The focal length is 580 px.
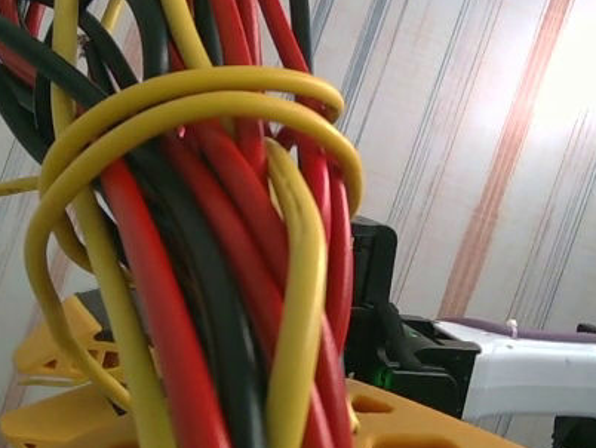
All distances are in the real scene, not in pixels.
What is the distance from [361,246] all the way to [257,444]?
0.294m

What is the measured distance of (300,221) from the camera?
69 millimetres

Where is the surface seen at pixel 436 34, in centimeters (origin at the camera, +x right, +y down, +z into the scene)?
(18.8, -25.6, 77.8)

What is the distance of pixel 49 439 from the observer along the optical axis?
0.258 metres

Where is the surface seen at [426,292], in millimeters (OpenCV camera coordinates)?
(172, 92, 792)

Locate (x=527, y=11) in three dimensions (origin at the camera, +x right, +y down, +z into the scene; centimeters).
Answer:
(30.9, -28.7, 77.5)

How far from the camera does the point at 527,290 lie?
0.793 metres

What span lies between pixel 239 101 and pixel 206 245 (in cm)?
1.9

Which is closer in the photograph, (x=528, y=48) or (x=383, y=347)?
(x=383, y=347)

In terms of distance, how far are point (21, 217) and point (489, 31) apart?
69.1 centimetres

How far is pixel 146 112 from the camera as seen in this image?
71mm

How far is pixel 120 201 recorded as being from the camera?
2.73 inches

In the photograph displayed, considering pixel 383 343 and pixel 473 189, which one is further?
pixel 473 189

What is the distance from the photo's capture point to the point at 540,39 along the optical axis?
2.547 ft

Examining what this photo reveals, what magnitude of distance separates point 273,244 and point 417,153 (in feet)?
2.432

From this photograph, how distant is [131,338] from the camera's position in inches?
2.61

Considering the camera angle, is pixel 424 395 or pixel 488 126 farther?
pixel 488 126

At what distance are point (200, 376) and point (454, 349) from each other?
1.123 feet

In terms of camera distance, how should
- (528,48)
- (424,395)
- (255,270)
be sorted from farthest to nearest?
1. (528,48)
2. (424,395)
3. (255,270)

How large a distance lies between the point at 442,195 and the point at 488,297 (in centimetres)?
15.0

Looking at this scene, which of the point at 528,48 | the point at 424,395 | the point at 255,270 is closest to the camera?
the point at 255,270

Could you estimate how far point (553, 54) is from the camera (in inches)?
30.60

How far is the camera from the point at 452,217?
2.585 ft
